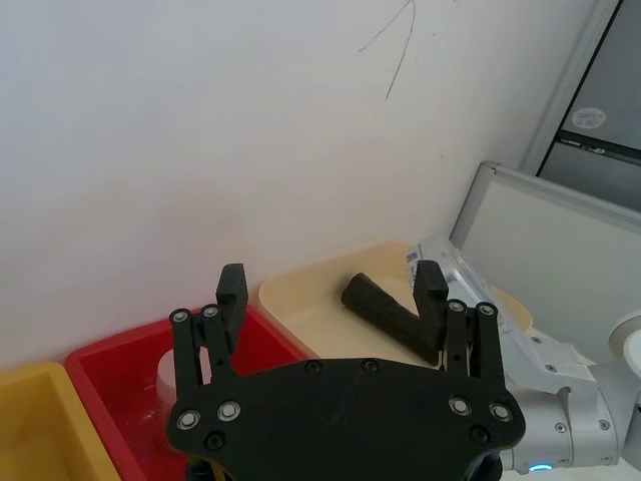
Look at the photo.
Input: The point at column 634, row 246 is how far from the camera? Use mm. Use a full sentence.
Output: From the viewpoint of this photo, the point at column 634, row 246 is 617 mm away.
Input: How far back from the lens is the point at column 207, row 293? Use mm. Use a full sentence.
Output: The camera sees the point at column 207, row 293 at a depth of 418 mm.
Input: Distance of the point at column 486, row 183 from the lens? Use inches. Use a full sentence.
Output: Seen from the camera, the point at column 486, row 183 lies at a depth of 29.3 in.
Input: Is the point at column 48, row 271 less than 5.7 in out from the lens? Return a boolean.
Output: False
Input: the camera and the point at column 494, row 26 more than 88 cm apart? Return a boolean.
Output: False
